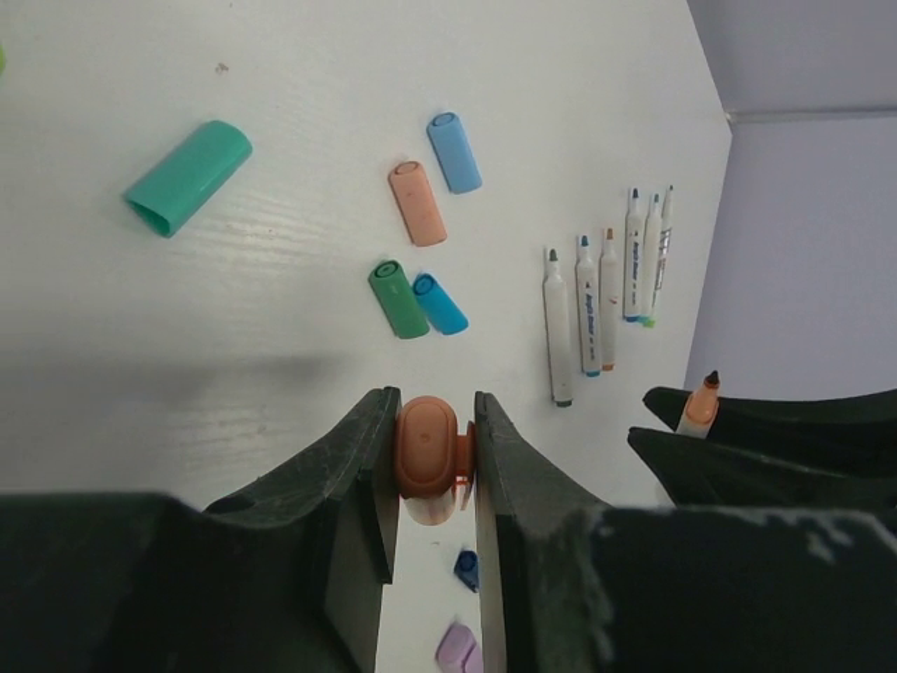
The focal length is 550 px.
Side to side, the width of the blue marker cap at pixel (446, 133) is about 1.3 centimeters.
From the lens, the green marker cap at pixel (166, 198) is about 12.2 centimeters away.
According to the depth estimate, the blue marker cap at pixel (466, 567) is 28.8 centimeters from the camera.
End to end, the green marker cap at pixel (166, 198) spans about 3.1 centimeters.
